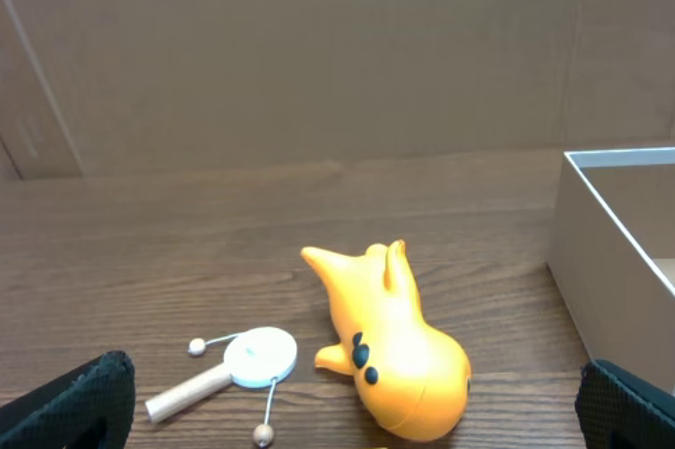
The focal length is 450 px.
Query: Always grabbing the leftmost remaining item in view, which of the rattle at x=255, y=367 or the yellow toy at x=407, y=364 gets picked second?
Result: the yellow toy
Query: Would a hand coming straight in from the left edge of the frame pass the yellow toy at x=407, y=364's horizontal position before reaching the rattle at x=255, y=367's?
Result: no
